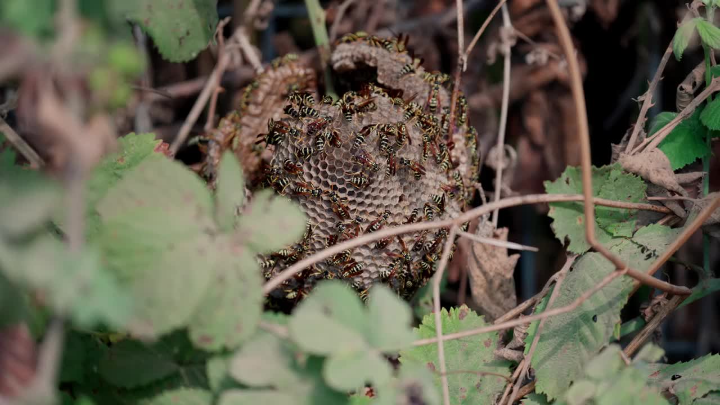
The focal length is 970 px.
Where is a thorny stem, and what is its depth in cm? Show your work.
Pixel: (444, 223)
Edges: (262, 286), (666, 208)
Size in the image = sqrt((666 - 262)^2 + (286 - 208)^2) = 411 px
True size: about 22.1 cm
Distance from the camera = focal length * true size / size in the image = 970 * 22.1 / 411 = 52.2 cm
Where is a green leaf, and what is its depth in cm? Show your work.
Pixel: (160, 241)
Edges: (153, 156), (167, 331)
Size in the image = sqrt((167 - 153)^2 + (331 - 156)^2) = 176 px
True size: about 7.9 cm
Distance from the camera = focal length * true size / size in the image = 970 * 7.9 / 176 = 43.5 cm
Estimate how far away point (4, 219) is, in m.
0.398
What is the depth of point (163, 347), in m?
0.488
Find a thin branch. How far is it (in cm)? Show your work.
Pixel: (526, 318)
Edges: (414, 345), (624, 273)
Size in the image = sqrt((624 - 414)^2 + (345 - 273)^2) = 222 px
True size: about 11.9 cm
Distance from the camera = focal length * true size / size in the image = 970 * 11.9 / 222 = 52.0 cm
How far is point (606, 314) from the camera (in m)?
0.597
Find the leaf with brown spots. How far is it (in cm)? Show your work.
Pixel: (462, 358)
Edges: (423, 318), (498, 392)
Size in the image = sqrt((498 - 423)^2 + (392 - 318)^2) = 105 px
True size: about 6.6 cm
Distance from the camera = focal length * true size / size in the image = 970 * 6.6 / 105 = 61.0 cm
